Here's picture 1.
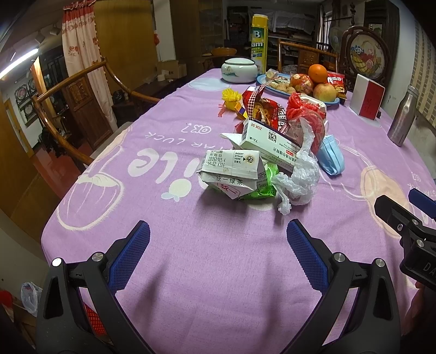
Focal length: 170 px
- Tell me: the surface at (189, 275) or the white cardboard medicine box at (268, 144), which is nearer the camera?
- The surface at (189, 275) is closest.
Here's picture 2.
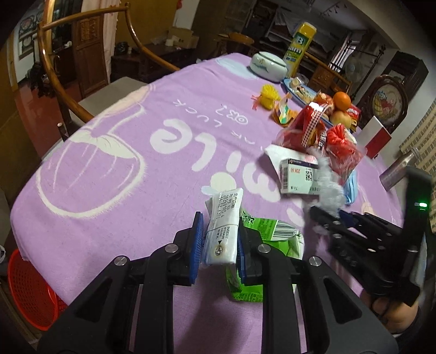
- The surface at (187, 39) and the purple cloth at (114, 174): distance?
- ~2192 millimeters
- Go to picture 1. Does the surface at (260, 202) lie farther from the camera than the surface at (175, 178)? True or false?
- false
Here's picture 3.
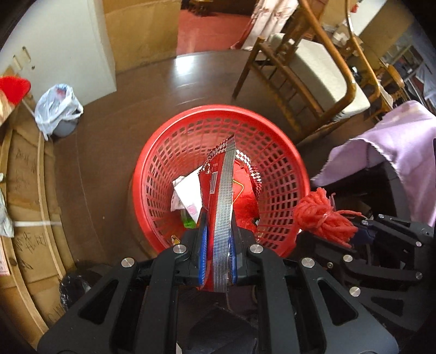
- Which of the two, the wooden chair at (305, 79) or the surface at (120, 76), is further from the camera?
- Looks like the surface at (120, 76).
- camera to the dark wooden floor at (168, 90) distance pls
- That's 880 millimeters.
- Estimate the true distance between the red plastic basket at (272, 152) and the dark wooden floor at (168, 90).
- Roughly 880 millimeters in a straight line.
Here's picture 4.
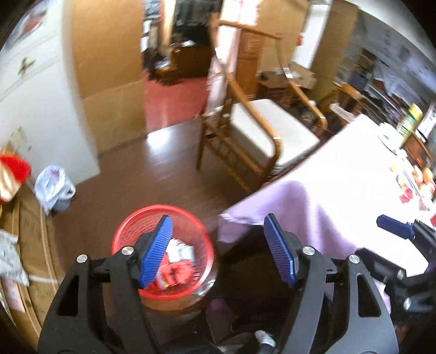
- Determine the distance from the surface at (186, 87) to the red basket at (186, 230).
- I'd say 2642 millimeters.
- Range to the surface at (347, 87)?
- I'd say 1464 millimeters.
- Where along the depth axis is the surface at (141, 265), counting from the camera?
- It's 65 millimeters away.
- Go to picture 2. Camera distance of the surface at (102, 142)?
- Roughly 166 millimeters from the viewpoint.
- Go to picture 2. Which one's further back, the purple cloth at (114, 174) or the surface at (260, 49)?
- That would be the surface at (260, 49).
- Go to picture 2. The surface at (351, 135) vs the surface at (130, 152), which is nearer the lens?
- The surface at (130, 152).
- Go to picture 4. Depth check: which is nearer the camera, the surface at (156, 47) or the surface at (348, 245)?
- That would be the surface at (348, 245).
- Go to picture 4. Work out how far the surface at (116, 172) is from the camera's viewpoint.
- I'd say 1042 millimeters.
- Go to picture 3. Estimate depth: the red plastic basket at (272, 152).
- Maybe 233 millimeters.
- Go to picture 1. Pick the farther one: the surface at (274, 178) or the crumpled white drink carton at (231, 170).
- Looks like the surface at (274, 178).
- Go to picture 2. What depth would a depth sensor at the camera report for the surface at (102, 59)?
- Its depth is about 559 millimeters.
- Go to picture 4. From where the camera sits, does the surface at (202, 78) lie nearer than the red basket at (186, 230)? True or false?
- false
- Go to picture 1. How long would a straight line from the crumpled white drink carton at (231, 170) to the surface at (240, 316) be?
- I'd say 142 millimeters.
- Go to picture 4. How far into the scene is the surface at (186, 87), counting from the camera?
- About 2470 millimeters from the camera.
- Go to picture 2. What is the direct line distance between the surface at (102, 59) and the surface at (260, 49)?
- About 3314 millimeters.
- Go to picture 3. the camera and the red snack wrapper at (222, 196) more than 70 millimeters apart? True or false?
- true
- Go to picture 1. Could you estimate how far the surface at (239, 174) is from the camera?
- Somewhere near 152 millimeters.
